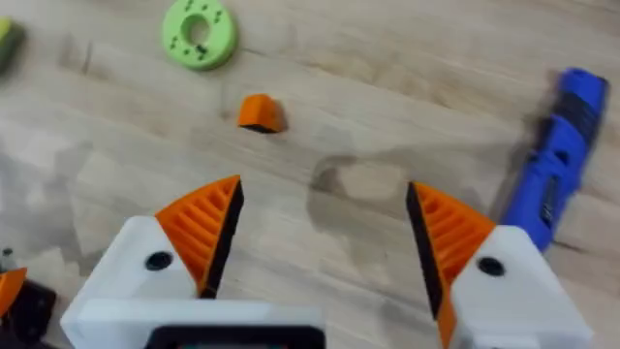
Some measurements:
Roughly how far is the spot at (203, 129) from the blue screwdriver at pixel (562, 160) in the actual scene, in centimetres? 39.3 cm
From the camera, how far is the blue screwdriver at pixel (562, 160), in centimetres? 34.8 cm
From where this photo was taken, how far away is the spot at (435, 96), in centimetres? 40.1 cm
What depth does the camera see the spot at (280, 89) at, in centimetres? 42.5 cm
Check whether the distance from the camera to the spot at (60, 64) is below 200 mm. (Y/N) N
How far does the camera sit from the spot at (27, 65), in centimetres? 47.2 cm
